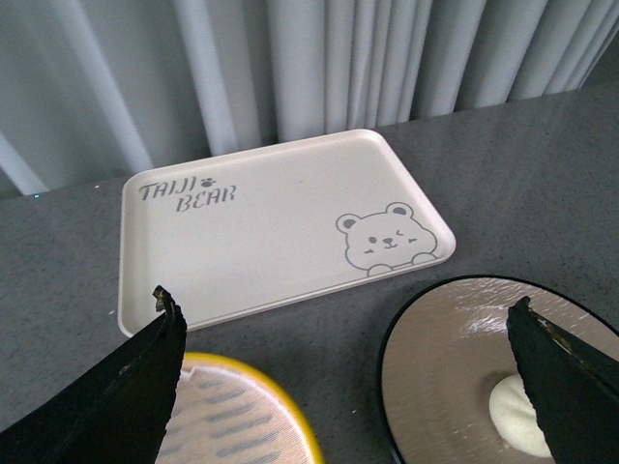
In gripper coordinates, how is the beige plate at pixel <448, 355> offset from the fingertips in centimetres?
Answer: 11.5 centimeters to the right; 19.2 centimeters down; 16.6 centimeters forward
